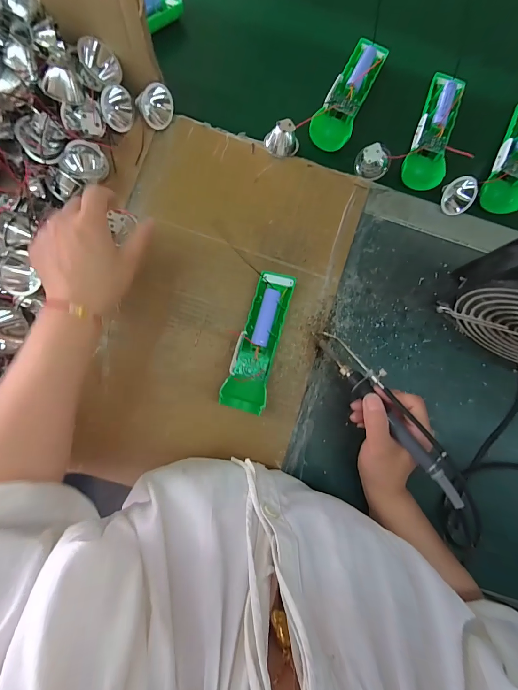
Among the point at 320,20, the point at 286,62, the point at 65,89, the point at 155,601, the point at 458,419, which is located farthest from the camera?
the point at 286,62

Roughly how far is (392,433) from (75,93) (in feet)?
1.527

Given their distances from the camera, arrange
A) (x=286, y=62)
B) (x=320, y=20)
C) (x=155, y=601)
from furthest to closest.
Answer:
1. (x=286, y=62)
2. (x=320, y=20)
3. (x=155, y=601)

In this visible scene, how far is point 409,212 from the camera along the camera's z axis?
15.37 inches

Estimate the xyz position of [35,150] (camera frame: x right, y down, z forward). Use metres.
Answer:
(-0.238, -0.208, 0.334)

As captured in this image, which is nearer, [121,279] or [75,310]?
[75,310]

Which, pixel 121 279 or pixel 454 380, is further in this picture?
pixel 454 380

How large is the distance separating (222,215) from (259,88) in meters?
0.537

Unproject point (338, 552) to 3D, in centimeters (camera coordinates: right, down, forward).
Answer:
(5.8, 15.1, 22.8)

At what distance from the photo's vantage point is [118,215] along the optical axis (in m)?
0.347

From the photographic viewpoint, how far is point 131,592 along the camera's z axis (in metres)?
0.166

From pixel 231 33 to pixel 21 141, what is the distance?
0.581m

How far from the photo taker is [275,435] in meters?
0.364

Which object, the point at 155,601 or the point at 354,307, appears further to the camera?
the point at 354,307

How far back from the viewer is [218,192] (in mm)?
381

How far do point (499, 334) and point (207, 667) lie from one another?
15.14 inches

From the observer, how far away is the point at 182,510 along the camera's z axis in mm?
240

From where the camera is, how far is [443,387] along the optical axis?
15.09 inches

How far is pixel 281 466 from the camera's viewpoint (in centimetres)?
36.1

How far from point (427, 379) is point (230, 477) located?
0.870 feet

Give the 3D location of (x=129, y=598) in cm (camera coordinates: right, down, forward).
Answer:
(-6.8, 13.2, 16.4)

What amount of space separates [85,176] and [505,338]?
1.598 feet

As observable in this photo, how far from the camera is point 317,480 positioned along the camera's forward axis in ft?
1.194
